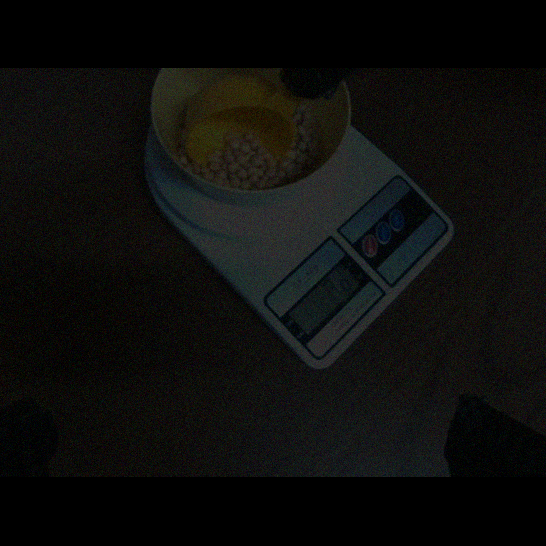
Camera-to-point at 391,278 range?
It's about 0.297 m away.
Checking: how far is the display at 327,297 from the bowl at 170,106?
I get 0.161 m.
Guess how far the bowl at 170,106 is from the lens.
Roughly 0.267 m.
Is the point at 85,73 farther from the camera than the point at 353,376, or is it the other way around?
Looks like the point at 85,73.
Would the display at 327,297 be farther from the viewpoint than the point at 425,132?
no
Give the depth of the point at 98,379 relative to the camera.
Close to 0.272 m.
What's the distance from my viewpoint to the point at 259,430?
About 0.272 m.
